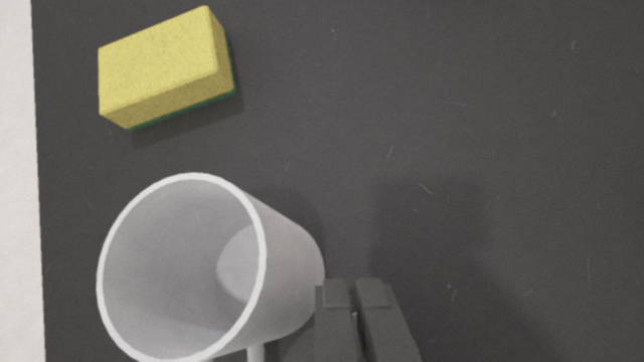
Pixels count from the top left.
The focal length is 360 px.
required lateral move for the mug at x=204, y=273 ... left
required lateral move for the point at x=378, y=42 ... right
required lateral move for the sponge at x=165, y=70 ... left
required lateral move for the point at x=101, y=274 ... left
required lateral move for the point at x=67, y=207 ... left
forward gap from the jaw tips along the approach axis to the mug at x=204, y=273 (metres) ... 0.13
